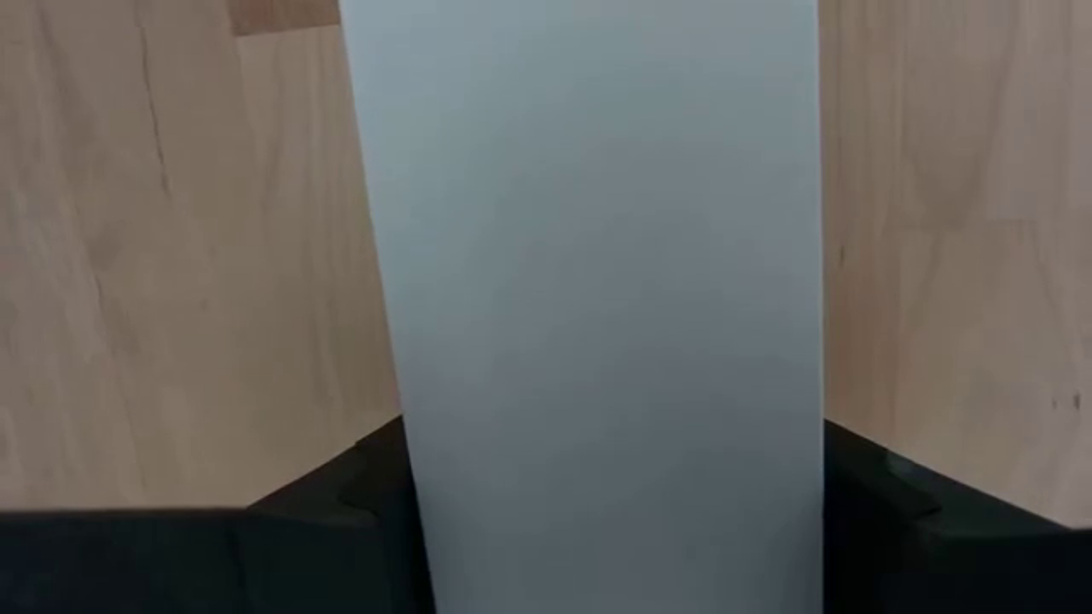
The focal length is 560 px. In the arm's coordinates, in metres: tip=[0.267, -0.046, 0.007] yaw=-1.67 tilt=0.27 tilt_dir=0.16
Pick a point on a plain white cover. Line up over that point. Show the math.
Plain white cover: pixel (598, 256)
Where the gripper would land: (604, 404)
Gap right in the picture ≈ -0.003 m
Gap up in the picture ≈ 0.029 m
Picture right, in the arm's axes = (cos(yaw), sin(yaw)) = (cos(-1.67), sin(-1.67)) = (-0.099, -0.995)
Picture up, in the arm's axes = (-sin(yaw), cos(yaw)) = (0.995, -0.099)
Move = gap right × picture right + gap up × picture up = -0.003 × (-0.099, -0.995) + 0.029 × (0.995, -0.099) = (0.029, 0.000) m
New position = tip + move = (0.267, -0.046) + (0.029, 0.000) = (0.296, -0.046) m
Length of the move = √(0.029² + 0.000²) = 0.029 m
Lined up before moving (within 0.02 m)? 0.029 ≥ 0.02, so no
